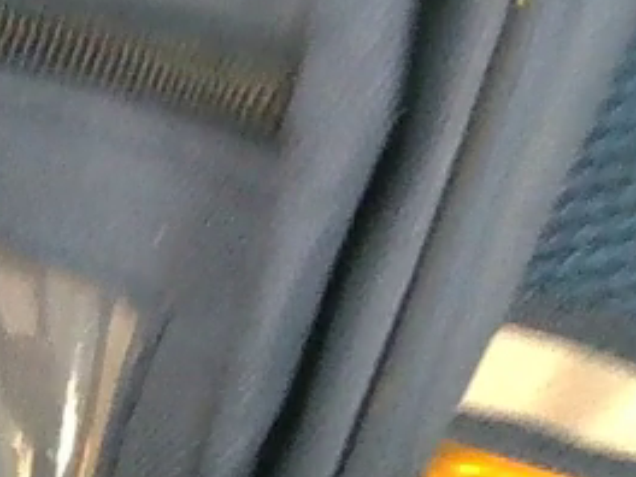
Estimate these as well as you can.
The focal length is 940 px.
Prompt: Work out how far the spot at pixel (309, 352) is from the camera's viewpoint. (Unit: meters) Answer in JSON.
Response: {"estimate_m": 0.08}

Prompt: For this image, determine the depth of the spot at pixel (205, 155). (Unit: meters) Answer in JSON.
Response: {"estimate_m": 0.10}

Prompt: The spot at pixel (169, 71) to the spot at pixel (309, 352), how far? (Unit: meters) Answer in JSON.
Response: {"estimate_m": 0.04}

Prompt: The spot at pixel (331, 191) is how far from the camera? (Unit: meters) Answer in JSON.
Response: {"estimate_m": 0.08}

